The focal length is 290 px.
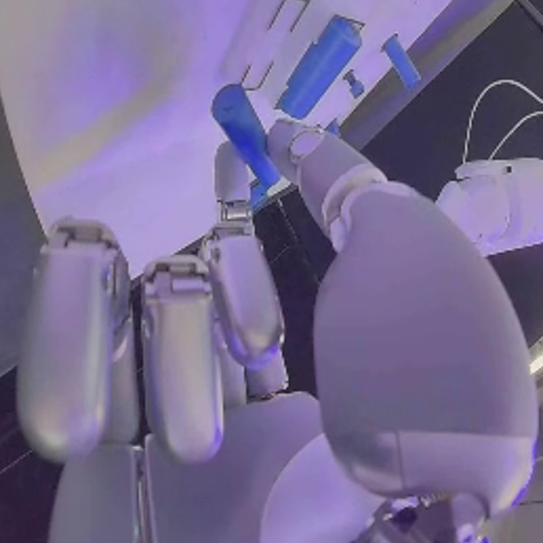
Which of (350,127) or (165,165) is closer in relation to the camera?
(165,165)

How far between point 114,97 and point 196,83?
0.045m

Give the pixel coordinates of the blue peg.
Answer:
[240,118]

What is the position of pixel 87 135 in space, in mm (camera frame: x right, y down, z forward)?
(-87, -48, 111)

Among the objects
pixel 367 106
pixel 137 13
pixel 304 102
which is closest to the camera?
pixel 137 13

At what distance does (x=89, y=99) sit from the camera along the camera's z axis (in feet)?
0.315

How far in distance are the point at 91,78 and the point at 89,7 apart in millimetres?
28

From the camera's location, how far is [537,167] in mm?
283

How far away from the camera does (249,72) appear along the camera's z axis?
0.135 metres

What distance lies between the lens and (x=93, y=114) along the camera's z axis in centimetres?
10.4

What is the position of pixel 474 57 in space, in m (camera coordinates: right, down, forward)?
(0.504, -0.414, 0.505)

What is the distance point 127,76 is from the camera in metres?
0.100

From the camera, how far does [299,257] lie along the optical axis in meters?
1.091

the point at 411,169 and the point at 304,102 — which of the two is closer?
the point at 304,102

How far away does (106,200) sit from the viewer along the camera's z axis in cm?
16.5

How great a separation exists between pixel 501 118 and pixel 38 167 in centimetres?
85.0

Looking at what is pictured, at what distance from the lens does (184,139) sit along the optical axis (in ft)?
0.562

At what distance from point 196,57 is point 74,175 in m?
0.080
